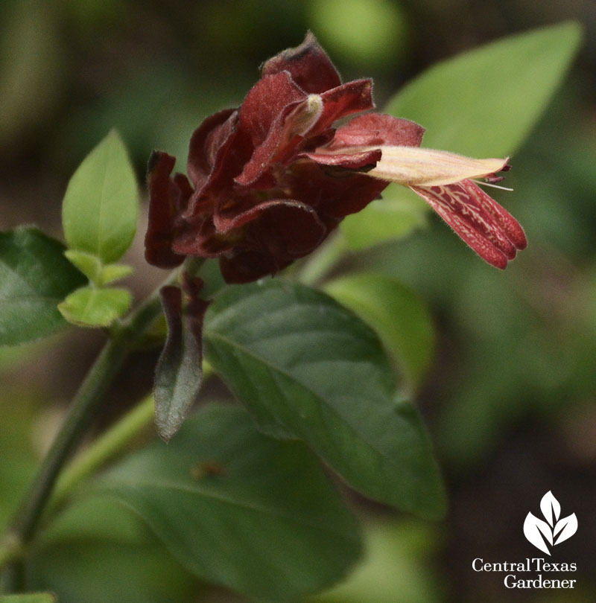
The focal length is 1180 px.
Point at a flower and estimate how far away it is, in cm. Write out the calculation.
Pixel: (306, 175)
Edges: (148, 184), (506, 166)
Span in the image = sqrt((506 - 148)^2 + (184 - 166)^2) = 358 px
Real span ≈ 4.7 cm
Distance = focal length * real span / span in the image = 1180 * 4.7 / 358 = 15.5 cm
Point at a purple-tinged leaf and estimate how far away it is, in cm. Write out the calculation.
Pixel: (179, 358)
Edges: (167, 440), (188, 279)
Span in the image = sqrt((188 - 167)^2 + (440 - 279)^2) = 162 px
Real span ≈ 2.1 cm
Distance = focal length * real span / span in the image = 1180 * 2.1 / 162 = 15.3 cm
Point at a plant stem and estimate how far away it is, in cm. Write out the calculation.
Pixel: (109, 446)
Edges: (48, 505), (205, 361)
Span in the image = sqrt((205 - 48)^2 + (505 - 361)^2) = 213 px
Real span ≈ 3.8 cm
Distance = focal length * real span / span in the image = 1180 * 3.8 / 213 = 21.1 cm
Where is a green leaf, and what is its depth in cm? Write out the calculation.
Pixel: (241, 506)
Edges: (129, 457), (354, 560)
Span in the image = sqrt((354 - 129)^2 + (560 - 457)^2) = 247 px
Real span ≈ 4.2 cm
Distance = focal length * real span / span in the image = 1180 * 4.2 / 247 = 20.1 cm
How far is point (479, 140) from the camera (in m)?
0.217
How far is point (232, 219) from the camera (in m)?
0.151
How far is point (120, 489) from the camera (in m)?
0.204
